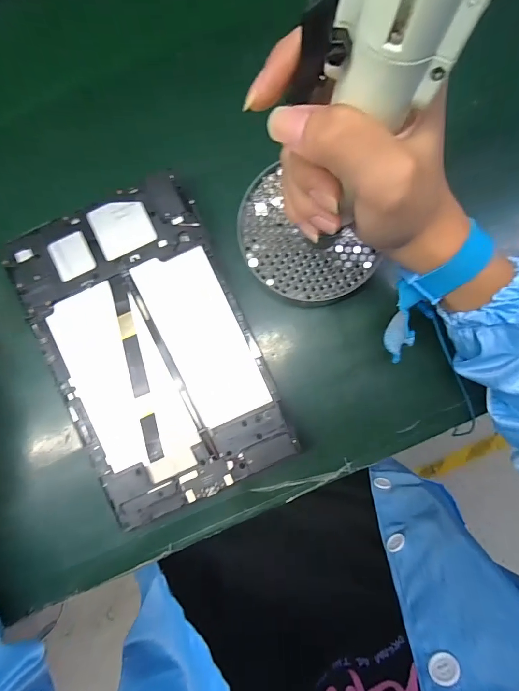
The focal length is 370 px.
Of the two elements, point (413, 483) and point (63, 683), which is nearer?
point (413, 483)

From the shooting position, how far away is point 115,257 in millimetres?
284

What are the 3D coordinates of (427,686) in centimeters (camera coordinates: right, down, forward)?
(11.0, 22.5, 22.3)

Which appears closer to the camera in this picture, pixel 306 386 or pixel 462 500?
pixel 306 386

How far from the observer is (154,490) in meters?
0.261

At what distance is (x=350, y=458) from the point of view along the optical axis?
0.961 feet

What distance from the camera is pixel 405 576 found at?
0.306m

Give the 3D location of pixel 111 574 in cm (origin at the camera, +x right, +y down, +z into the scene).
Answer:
(-12.2, 19.0, 27.6)

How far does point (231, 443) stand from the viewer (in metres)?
0.267

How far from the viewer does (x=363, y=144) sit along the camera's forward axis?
5.96 inches

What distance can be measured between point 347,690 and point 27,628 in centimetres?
111.4

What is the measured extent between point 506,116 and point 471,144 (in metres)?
0.045

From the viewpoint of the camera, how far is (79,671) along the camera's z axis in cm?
90.3

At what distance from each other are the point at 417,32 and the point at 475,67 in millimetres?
508

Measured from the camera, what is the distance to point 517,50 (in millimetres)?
484

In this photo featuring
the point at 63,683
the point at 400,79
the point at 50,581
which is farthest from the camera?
the point at 63,683

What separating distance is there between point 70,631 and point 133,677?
0.934m

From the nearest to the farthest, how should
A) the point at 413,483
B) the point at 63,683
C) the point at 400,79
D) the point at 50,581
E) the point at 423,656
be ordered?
the point at 400,79 → the point at 423,656 → the point at 50,581 → the point at 413,483 → the point at 63,683

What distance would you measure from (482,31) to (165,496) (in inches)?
24.89

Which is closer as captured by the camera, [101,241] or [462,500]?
[101,241]

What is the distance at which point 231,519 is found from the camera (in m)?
0.285

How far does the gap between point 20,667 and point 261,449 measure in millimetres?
266

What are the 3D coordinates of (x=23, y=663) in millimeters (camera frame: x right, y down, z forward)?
(-193, 262, 263)
